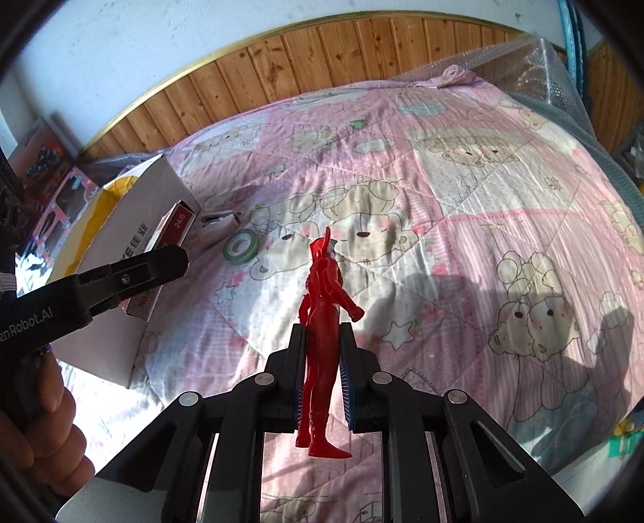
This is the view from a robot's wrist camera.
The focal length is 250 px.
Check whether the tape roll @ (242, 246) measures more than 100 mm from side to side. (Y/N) N.
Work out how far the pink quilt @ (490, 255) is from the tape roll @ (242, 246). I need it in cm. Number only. 27.9
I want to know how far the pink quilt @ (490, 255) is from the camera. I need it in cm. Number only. 20.4
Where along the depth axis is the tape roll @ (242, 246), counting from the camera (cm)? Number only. 29.2
